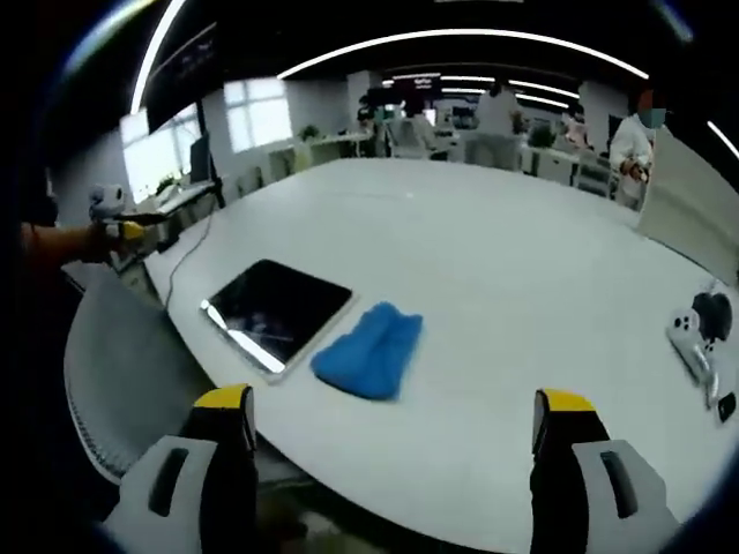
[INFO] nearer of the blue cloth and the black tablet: blue cloth
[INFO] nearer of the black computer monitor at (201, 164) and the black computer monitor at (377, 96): black computer monitor at (201, 164)
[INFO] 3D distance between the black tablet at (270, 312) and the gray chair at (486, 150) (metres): 1.781
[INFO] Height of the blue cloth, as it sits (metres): 0.021
